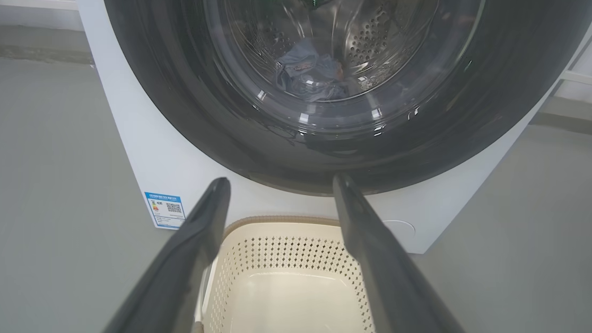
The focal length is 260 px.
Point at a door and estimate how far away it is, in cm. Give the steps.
Location: (163, 83)
Edges: (135, 73), (557, 73)
Span in pixels = 557 - 135 = 422 px
Physical span: about 45.5 cm
Distance = focal length * physical span / span in pixels = 260 * 45.5 / 422 = 28.0 cm
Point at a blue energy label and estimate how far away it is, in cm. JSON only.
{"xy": [165, 209], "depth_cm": 47.0}
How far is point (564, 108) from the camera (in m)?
1.11
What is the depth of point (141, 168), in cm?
40.9
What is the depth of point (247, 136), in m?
0.33
